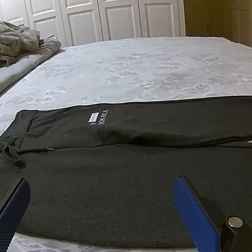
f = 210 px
**how far is it the crumpled grey garment at pixel x=4, y=40 to the bed at pixel x=152, y=67**
0.85 m

**how far is it the surface at x=161, y=39 to the surface at x=127, y=145**
1.21 m

**how far is it the surface at x=183, y=142 to the surface at x=135, y=244**
0.18 m

**how far is it the surface at x=158, y=45 to the surface at x=77, y=213**
1.10 m

**Guess how far the bed at pixel x=152, y=67 is from the lens.**
0.75 m

**How far away from the viewer does the crumpled grey garment at pixel x=4, y=40 sit?**
0.97 m

**am i right that the surface at x=158, y=45 is further from camera than the surface at x=183, y=142
Return a boolean.**
True

**In terms of depth, which comes first from the camera: the surface at x=135, y=244 or the surface at x=127, y=145?**
The surface at x=135, y=244

